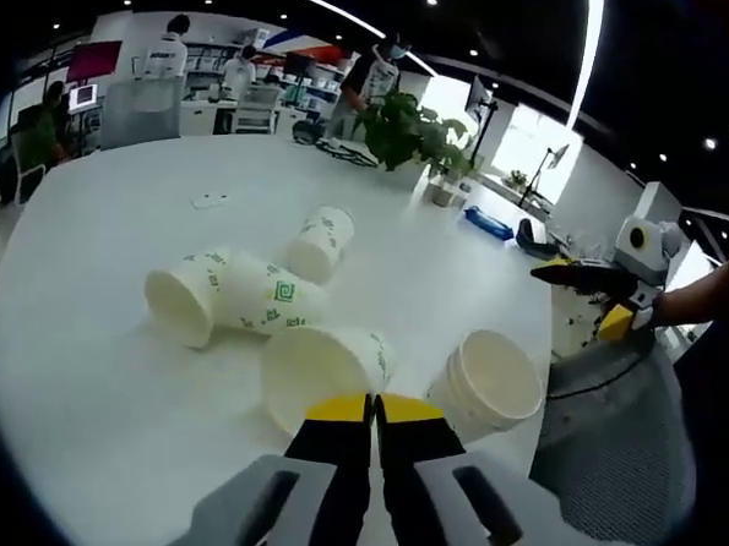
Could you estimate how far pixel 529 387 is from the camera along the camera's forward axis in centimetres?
14.2

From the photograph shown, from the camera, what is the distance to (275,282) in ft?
0.658

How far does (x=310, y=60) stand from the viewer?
2.900 meters

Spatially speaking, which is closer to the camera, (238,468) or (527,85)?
(238,468)

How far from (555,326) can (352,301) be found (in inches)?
106.30

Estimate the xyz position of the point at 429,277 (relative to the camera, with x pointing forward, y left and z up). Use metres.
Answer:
(0.402, -0.103, -0.007)

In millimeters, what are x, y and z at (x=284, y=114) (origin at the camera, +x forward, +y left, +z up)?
(2524, 947, 1855)

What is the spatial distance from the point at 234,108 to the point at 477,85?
2.396 m

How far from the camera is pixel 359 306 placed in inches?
11.83

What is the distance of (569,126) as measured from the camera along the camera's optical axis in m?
3.187

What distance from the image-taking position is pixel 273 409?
12.6 cm

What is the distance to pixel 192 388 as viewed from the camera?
159mm

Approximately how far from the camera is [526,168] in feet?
14.096

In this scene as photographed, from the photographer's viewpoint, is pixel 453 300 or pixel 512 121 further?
pixel 512 121

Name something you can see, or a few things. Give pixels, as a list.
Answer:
- white table (83, 382)

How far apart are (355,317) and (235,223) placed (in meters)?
0.235

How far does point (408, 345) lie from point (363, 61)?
1.657m

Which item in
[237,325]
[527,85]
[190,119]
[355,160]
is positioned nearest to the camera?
[237,325]
